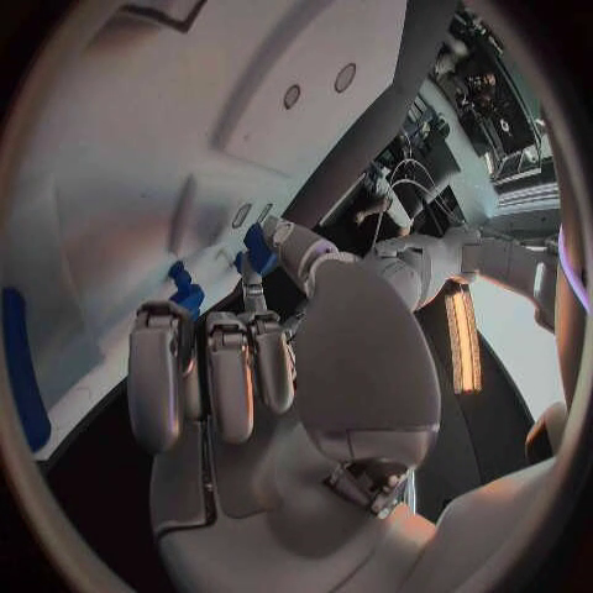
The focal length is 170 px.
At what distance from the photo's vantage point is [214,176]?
0.263 ft

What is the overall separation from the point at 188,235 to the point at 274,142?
7.6 centimetres

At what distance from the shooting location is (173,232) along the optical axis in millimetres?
88

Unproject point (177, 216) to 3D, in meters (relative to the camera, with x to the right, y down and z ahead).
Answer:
(-0.069, -0.038, 0.082)

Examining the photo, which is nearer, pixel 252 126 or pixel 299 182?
pixel 252 126

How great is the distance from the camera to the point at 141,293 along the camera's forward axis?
9.6 cm

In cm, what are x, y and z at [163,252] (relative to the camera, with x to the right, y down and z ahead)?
(-8.8, -2.4, 9.2)

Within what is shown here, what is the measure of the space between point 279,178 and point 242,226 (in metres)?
0.051

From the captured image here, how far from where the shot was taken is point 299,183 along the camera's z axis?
0.186 metres

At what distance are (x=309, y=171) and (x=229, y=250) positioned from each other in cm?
12.2

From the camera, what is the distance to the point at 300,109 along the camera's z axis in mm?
83

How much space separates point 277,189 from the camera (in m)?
0.154

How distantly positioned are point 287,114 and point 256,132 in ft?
0.078

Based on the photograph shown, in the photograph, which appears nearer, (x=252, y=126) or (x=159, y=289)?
(x=252, y=126)

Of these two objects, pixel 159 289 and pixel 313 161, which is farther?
pixel 313 161

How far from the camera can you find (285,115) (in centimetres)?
8.0

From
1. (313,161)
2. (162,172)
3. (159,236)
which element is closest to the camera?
(162,172)

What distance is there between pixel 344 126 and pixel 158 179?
182 mm

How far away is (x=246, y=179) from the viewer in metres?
0.105

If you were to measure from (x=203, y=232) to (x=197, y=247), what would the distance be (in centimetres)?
1.2

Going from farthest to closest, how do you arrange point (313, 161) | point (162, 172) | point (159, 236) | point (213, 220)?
point (313, 161) → point (213, 220) → point (159, 236) → point (162, 172)

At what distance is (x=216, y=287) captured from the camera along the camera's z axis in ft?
0.786

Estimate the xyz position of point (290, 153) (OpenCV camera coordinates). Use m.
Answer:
(-0.001, -0.095, 0.120)
